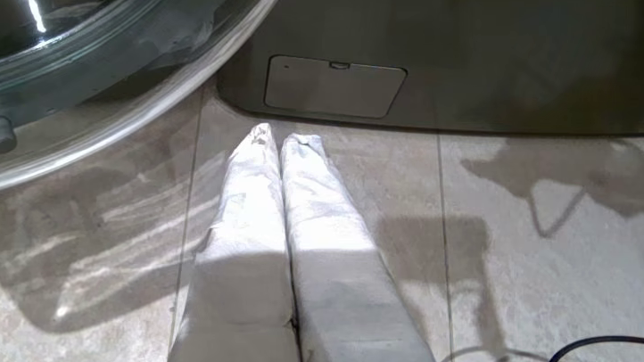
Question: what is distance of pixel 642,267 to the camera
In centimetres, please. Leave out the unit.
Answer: 80.4

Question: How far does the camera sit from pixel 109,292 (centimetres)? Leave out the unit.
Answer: 66.7

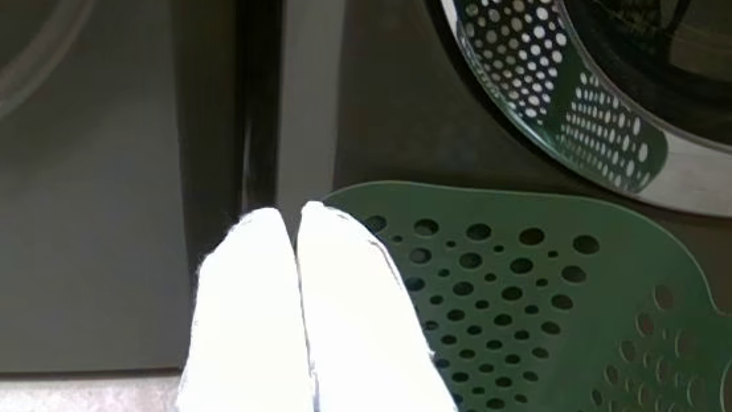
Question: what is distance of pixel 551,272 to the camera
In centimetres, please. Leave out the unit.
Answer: 68.4

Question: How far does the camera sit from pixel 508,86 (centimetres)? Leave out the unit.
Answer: 58.1

